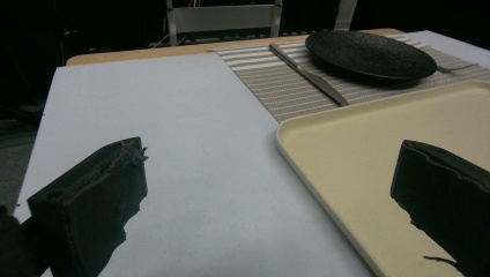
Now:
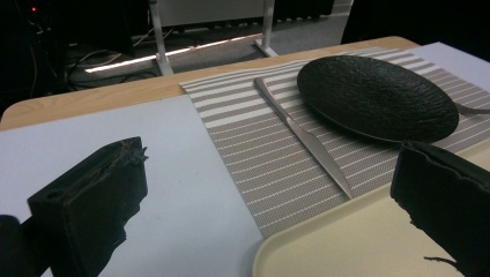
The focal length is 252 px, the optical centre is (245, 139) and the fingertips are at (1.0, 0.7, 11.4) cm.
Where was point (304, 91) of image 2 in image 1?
[312, 50]
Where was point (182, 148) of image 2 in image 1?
[214, 80]
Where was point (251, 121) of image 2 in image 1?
[268, 68]
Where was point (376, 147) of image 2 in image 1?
[369, 86]
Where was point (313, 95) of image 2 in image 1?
[320, 52]
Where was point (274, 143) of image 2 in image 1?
[288, 81]
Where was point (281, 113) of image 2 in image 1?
[293, 64]
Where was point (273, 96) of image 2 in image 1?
[286, 54]
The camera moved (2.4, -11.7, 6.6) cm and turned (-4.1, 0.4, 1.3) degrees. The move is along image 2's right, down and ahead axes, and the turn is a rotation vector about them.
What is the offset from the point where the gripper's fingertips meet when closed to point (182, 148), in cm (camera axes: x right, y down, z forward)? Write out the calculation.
Match in image 1: (214, 80)
Lens distortion: small
Without the rotation = (214, 80) rotated by (4.1, -0.4, -1.3) degrees = (210, 61)
Disparity in y = 61 - 148 = -87 px
Pixels from centre = 61 - 139 = -78 px
Depth = (focal length × move down - pixels from centre × move ahead) / disparity = (252 × (-11.7) - (-78) × 6.6) / (-87) = (-2948.4 - (-514.8)) / (-87) = -2433.6 / (-87) = 28.0 cm
Right of the camera = (x - centre x) × depth / focal length = (182 - 245) × 28.0 / 252 = -7.0 cm
Down from the camera = (y - centre y) × depth / focal length = (148 - 139) × 28.0 / 252 = 1.0 cm
Offset = (right, down, depth) - fingertips = (-7.0, 1.0, 28.0) - (1.0, 0.7, 11.4) = (-8.0, 0.3, 16.6) cm
Is that point where the fingertips would close? no
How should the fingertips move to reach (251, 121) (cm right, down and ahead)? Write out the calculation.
Match in image 1: (268, 68)
Lens distortion: small
Without the rotation = (268, 68) rotated by (4.1, -0.4, -1.3) degrees = (265, 48)
Disparity in y = 48 - 121 = -73 px
Pixels from centre = 48 - 139 = -91 px
Depth = (focal length × move down - pixels from centre × move ahead) / disparity = (252 × (-11.7) - (-91) × 6.6) / (-73) = (-2948.4 - (-600.6)) / (-73) = -2347.8 / (-73) = 32.2 cm
Right of the camera = (x - centre x) × depth / focal length = (251 - 245) × 32.2 / 252 = 0.8 cm
Down from the camera = (y - centre y) × depth / focal length = (121 - 139) × 32.2 / 252 = -2.3 cm
Offset = (right, down, depth) - fingertips = (0.8, -2.3, 32.2) - (1.0, 0.7, 11.4) = (-0.2, -3.0, 20.8) cm
Is that point where the fingertips would close? no
